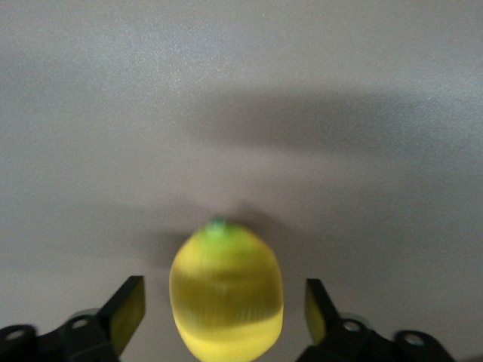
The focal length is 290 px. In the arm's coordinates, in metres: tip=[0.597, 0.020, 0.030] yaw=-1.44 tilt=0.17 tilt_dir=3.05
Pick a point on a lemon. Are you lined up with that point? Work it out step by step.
Lemon: pixel (226, 289)
Spot straight below the gripper: (225, 294)
Error right in the picture ≈ 0.004 m
Error up in the picture ≈ 0.023 m
Picture right, in the arm's axes = (cos(yaw), sin(yaw)) = (cos(-1.44), sin(-1.44)) = (0.130, -0.991)
Picture up, in the arm's axes = (-sin(yaw), cos(yaw)) = (0.991, 0.130)
Move = error right × picture right + error up × picture up = 0.004 × (0.130, -0.991) + 0.023 × (0.991, 0.130) = (0.023, -0.001) m
Target = tip + move = (0.597, 0.020) + (0.023, -0.001) = (0.620, 0.019) m
Length of the move = √(0.023² + (-0.001)²) = 0.023 m
Lined up (within 0.02 m)? 0.023 ≥ 0.02, so no
